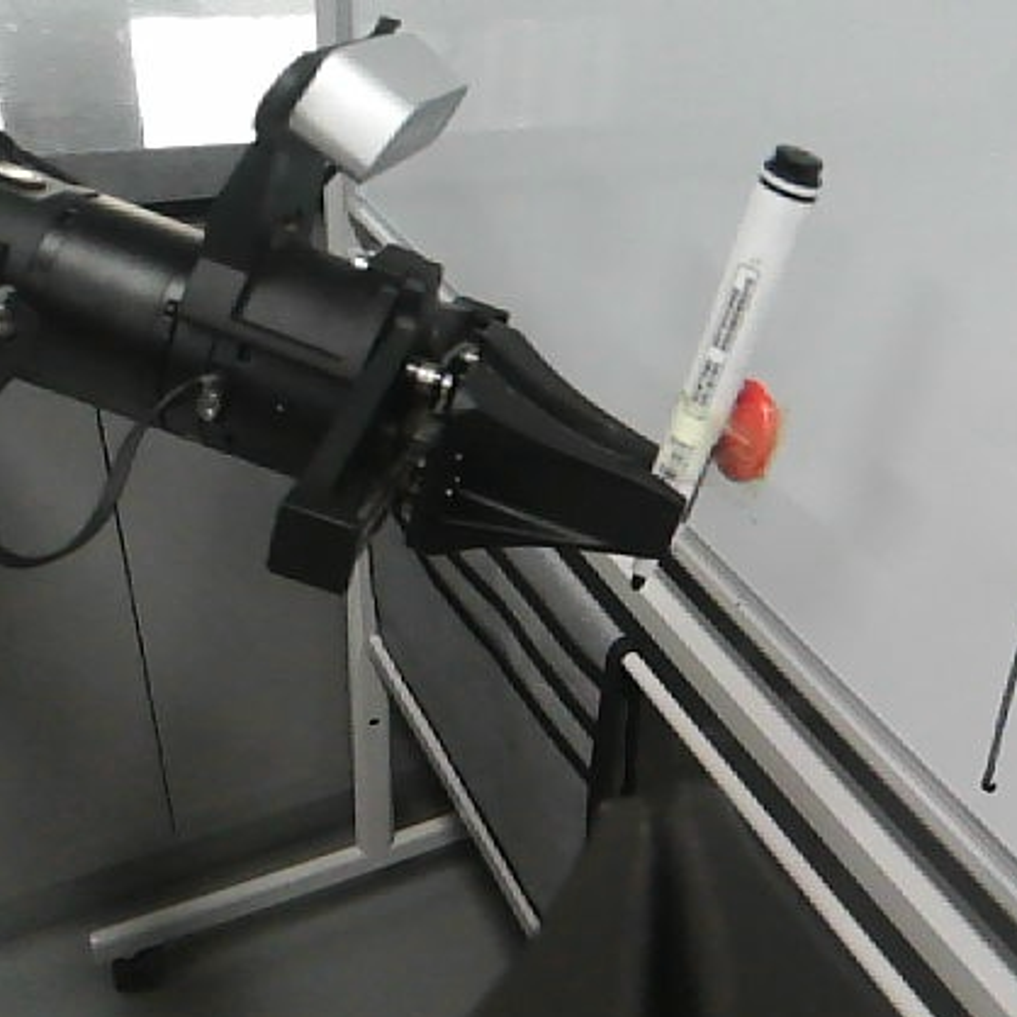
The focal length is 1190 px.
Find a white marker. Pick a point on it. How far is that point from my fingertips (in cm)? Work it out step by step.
Where the fingertips would meet: pixel (675, 882), depth ≈ 11.7 cm
White marker: pixel (787, 188), depth ≈ 27.8 cm
Ahead = object depth - fingertip depth = 27.8 - 11.7 = 16.1 cm
Right of the fingertips ≈ 2.7 cm
Down from the fingertips ≈ -11.8 cm
Straight-line distance = sqrt(ahead^2 + right^2 + down^2) = sqrt(16.1^2 + 2.7^2 + (-11.8)^2) = 20.1 cm
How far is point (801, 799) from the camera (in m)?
0.492
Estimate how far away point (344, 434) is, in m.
0.281
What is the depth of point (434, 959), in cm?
127.9
